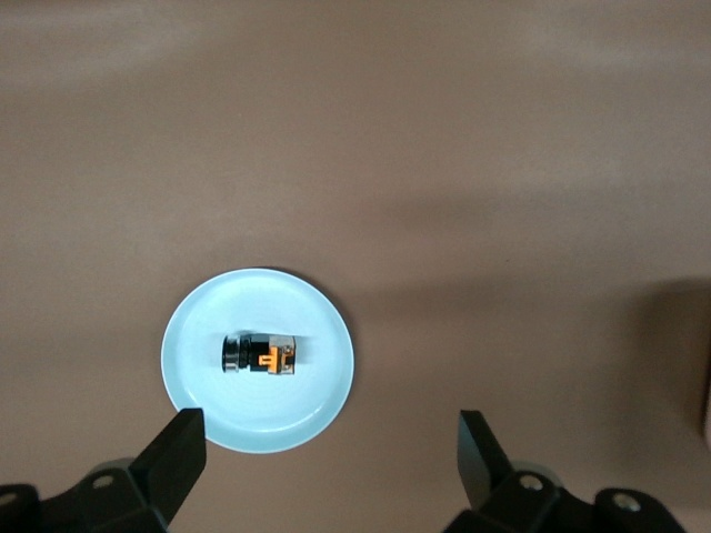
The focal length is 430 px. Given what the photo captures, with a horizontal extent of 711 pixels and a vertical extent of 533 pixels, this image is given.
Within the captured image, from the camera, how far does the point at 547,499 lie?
0.098 m

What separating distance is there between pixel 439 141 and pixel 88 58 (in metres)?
0.335

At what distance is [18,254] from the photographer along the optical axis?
41.4 centimetres

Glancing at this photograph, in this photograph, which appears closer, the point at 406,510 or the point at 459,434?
the point at 459,434

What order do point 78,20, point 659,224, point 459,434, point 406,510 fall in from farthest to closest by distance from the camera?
point 406,510 > point 659,224 > point 78,20 > point 459,434

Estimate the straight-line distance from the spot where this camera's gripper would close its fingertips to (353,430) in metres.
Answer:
0.302

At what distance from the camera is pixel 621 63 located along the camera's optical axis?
0.410 metres

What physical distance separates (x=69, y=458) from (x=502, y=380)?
456 millimetres

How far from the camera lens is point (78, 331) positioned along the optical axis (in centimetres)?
42.5

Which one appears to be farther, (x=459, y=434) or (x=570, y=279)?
(x=570, y=279)

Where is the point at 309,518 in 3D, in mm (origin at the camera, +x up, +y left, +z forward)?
(-265, 53, 459)

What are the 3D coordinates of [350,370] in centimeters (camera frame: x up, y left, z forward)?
(-9.7, 0.8, 42.2)

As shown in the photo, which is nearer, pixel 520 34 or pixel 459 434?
pixel 459 434

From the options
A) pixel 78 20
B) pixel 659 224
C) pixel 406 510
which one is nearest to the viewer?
pixel 78 20

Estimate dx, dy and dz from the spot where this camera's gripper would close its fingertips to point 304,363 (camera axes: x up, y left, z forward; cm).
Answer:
(-3.0, 4.4, 26.7)

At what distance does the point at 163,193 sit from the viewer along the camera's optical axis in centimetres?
41.1

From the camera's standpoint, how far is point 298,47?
1.307 ft

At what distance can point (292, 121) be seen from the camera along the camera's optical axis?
406mm

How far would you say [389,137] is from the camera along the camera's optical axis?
1.349ft

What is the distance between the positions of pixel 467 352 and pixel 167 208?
330mm

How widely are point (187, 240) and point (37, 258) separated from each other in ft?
0.482

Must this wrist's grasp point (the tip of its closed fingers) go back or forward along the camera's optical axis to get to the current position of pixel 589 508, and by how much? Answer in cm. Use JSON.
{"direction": "back", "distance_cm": 6.3}

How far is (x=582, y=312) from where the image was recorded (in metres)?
0.440

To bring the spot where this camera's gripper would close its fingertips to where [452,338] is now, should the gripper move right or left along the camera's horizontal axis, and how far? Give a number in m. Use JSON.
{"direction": "right", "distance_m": 0.106}

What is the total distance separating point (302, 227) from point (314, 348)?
0.120 metres

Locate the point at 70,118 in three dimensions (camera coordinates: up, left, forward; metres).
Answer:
(0.143, 0.270, 0.399)

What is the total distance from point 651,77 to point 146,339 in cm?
55.8
